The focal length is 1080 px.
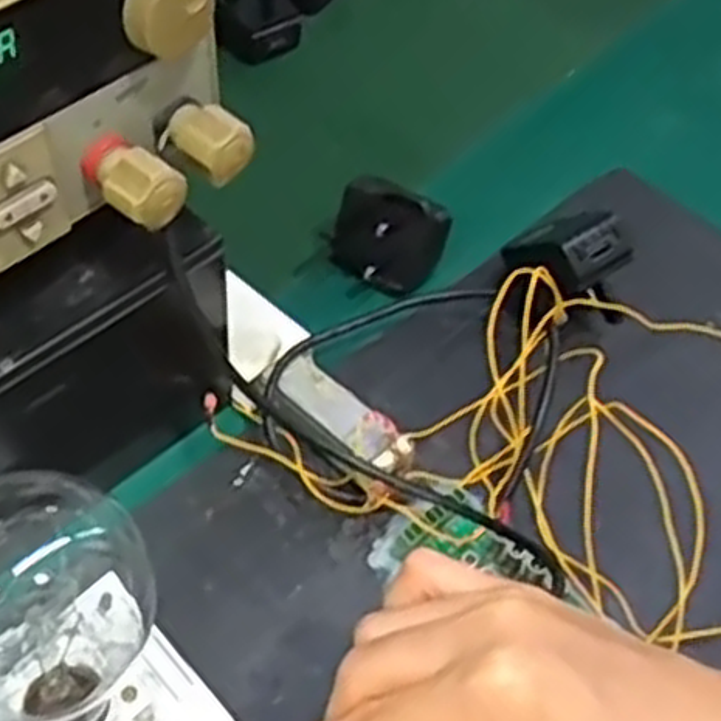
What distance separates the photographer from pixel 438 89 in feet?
2.096

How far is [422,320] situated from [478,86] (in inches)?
7.82

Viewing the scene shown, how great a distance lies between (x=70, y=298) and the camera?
0.363 metres

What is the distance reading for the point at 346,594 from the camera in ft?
1.369

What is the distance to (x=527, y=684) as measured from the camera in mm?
259

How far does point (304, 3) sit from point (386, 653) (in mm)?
447

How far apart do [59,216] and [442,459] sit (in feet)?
0.636

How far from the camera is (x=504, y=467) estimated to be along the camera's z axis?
447 mm

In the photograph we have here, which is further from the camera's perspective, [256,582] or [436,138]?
[436,138]

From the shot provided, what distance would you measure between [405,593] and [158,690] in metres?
0.121

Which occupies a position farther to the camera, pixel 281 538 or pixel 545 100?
pixel 545 100

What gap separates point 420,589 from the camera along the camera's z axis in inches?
12.32

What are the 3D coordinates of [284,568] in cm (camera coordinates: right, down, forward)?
(-3.0, 8.1, 42.2)

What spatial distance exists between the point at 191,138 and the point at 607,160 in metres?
0.330

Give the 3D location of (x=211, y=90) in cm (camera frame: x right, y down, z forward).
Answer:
(-5.1, -9.3, 36.9)

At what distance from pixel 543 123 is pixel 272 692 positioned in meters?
0.367

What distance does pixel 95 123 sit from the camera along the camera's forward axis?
33.9 centimetres

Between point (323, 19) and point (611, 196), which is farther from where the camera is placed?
point (323, 19)

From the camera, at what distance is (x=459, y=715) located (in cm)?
26.3

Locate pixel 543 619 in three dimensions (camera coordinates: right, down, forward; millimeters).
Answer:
(46, 65, 277)

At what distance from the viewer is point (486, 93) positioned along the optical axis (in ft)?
2.058

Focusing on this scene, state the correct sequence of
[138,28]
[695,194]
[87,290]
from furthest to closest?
[695,194] → [87,290] → [138,28]

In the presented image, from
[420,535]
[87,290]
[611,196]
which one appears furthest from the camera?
[611,196]
